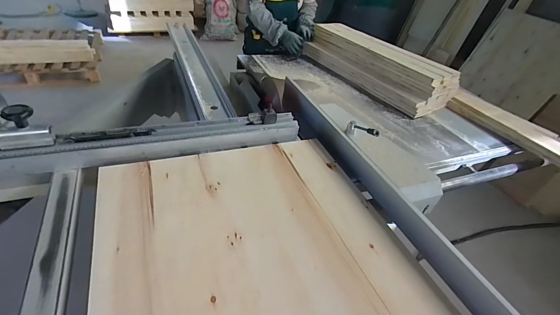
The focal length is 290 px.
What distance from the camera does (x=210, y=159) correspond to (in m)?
0.834

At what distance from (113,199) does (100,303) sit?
0.825ft

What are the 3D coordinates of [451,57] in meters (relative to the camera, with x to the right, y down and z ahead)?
(1.289, -0.750, 2.199)

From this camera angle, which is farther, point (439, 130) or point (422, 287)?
point (439, 130)

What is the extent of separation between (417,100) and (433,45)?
4.620 ft

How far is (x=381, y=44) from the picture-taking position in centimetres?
143.7

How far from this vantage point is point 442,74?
3.939 ft

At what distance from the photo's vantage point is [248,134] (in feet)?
3.021

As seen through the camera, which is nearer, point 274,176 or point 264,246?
point 264,246

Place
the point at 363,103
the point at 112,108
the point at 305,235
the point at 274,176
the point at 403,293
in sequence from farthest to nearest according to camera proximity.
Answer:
the point at 112,108 → the point at 363,103 → the point at 274,176 → the point at 305,235 → the point at 403,293

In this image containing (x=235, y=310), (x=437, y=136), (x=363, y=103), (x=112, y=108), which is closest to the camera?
(x=235, y=310)

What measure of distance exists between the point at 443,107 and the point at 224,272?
1179 mm

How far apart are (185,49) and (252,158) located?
1.116m

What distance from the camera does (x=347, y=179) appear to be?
847mm

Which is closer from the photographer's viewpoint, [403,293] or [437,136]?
[403,293]

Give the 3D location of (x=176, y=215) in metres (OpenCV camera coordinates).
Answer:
(-0.237, 0.133, 0.670)

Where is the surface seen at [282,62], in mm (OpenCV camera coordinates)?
(15, -487, 1498)

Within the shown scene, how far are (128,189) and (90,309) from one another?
0.931 ft

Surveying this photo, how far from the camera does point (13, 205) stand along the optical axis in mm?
1106

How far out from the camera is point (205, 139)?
879 millimetres

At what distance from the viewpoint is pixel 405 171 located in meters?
0.836

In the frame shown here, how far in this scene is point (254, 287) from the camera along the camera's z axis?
570mm

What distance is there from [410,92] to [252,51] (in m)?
1.016
